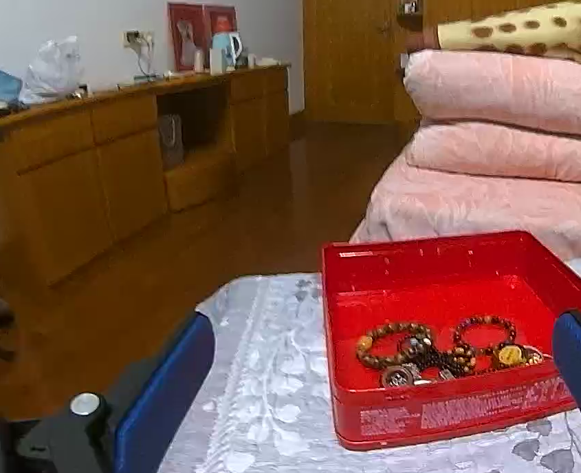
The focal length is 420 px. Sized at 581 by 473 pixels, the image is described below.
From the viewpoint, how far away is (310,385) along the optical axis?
0.36 m

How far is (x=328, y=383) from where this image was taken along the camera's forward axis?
36.1 centimetres

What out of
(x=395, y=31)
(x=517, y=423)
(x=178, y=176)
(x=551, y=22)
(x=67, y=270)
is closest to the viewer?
(x=517, y=423)

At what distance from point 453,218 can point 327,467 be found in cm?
66.7

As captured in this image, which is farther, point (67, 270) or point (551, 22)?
point (67, 270)

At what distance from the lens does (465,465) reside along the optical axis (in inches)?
10.18

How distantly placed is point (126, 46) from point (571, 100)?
212.4 centimetres

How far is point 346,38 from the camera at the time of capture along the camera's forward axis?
11.953 feet

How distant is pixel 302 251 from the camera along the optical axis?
1656 mm

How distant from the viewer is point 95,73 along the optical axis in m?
1.89

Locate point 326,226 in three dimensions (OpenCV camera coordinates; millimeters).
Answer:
(156, -42, 1841)

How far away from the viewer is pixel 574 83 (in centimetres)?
78.8

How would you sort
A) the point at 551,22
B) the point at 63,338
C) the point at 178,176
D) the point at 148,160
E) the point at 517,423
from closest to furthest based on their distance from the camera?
the point at 517,423 → the point at 551,22 → the point at 63,338 → the point at 148,160 → the point at 178,176

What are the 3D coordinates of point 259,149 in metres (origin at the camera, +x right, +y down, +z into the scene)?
(-0.204, -0.543, 2.632)

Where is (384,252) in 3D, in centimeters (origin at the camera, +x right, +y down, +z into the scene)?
(10.4, 1.8, 46.3)

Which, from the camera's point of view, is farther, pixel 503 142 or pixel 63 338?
pixel 63 338

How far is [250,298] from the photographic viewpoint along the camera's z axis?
0.49 meters

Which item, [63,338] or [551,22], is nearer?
[551,22]

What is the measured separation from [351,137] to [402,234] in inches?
102.86

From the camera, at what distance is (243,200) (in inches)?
85.92

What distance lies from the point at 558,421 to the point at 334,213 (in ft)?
5.67

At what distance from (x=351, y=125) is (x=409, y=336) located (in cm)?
363.1

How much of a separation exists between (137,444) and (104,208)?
5.489 feet
